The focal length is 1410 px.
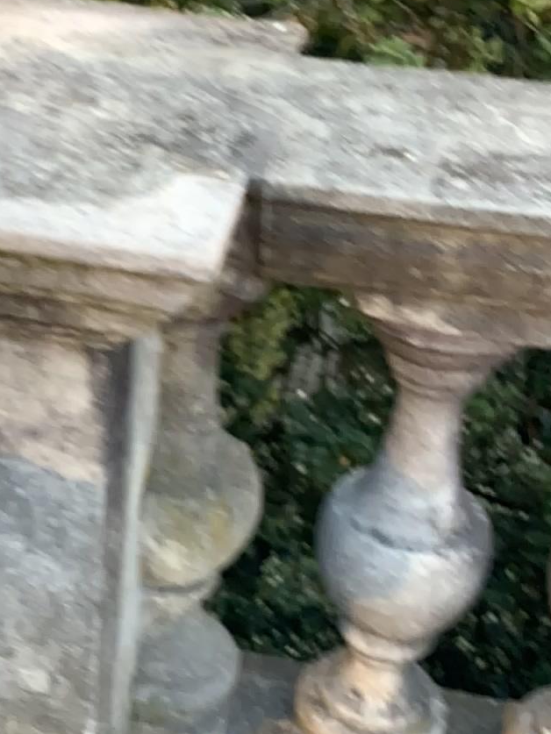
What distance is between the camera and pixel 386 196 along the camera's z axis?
128cm

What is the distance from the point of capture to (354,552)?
166 cm

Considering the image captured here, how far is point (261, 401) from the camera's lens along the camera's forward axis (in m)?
2.41

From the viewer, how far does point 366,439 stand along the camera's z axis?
2.46m

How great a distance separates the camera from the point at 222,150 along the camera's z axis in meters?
1.27

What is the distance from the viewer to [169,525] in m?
1.58

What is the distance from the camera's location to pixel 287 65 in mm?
1546

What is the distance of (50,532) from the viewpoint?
141 centimetres

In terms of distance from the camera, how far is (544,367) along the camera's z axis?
263cm

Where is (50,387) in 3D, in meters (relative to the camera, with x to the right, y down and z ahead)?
(-0.21, 0.02, 1.32)
